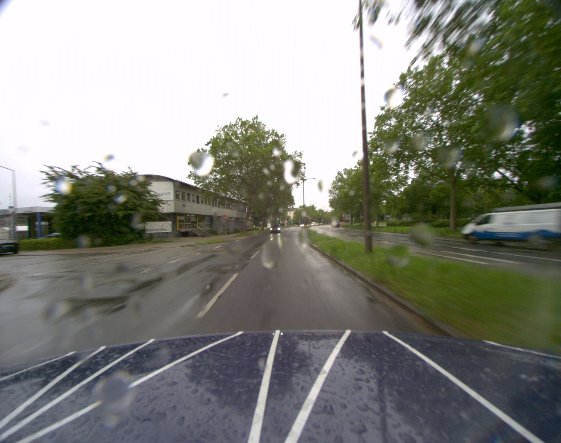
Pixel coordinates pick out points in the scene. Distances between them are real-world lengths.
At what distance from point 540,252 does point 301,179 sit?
25.3 m

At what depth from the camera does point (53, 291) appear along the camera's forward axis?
18.6ft

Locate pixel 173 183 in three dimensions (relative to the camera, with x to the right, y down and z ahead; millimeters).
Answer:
(-16019, -5731, 31283)

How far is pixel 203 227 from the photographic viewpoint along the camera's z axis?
4076cm

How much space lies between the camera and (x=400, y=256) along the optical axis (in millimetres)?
8004

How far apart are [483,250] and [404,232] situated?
55.2ft

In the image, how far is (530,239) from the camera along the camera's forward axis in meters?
10.3

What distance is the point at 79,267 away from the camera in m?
8.98

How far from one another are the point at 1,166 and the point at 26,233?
24623 mm

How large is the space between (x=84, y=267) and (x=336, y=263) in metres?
10.9

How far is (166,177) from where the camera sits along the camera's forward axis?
3135 cm

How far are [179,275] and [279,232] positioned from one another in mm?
31206

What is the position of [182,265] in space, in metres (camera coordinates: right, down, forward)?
(-4.27, 1.92, 9.05)

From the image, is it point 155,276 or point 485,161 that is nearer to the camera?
point 155,276

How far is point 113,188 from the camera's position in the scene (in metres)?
20.4

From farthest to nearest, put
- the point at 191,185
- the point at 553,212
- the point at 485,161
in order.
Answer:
the point at 191,185, the point at 485,161, the point at 553,212

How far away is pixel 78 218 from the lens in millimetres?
18408

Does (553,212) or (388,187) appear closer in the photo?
(553,212)

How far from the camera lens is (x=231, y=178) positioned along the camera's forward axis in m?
27.2

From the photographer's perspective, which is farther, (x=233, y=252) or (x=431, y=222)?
(x=431, y=222)

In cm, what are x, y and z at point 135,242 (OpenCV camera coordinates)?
(-1526, 226, 2179)

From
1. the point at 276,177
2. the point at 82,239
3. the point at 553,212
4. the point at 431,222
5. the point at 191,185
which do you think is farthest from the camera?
the point at 431,222

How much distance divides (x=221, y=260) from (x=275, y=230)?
28.0 metres
